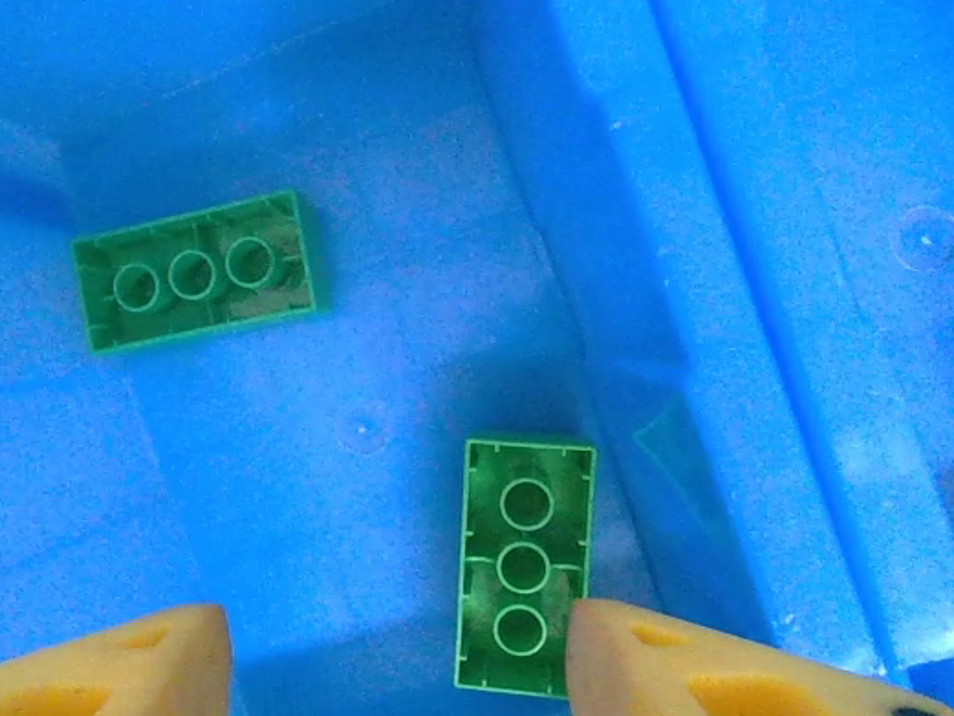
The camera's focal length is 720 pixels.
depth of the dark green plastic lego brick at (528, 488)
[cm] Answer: 17.9 cm
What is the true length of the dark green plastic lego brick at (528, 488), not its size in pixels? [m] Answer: 0.063 m
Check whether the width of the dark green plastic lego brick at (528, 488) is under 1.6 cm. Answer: no
